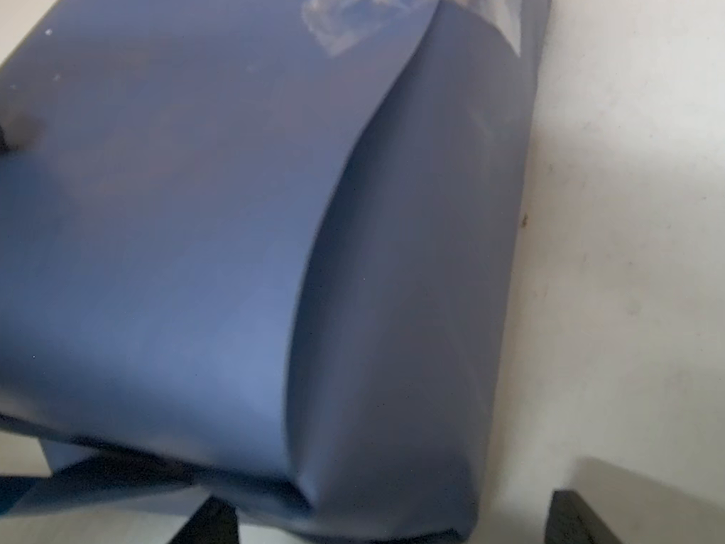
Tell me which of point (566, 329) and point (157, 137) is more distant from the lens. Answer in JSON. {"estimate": "point (566, 329)"}
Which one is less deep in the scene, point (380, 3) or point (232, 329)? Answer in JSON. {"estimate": "point (232, 329)"}
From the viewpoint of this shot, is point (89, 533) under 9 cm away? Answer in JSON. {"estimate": false}
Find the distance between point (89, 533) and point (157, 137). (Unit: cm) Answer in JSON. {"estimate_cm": 11.1}
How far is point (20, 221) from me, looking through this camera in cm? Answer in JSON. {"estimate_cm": 9.5}
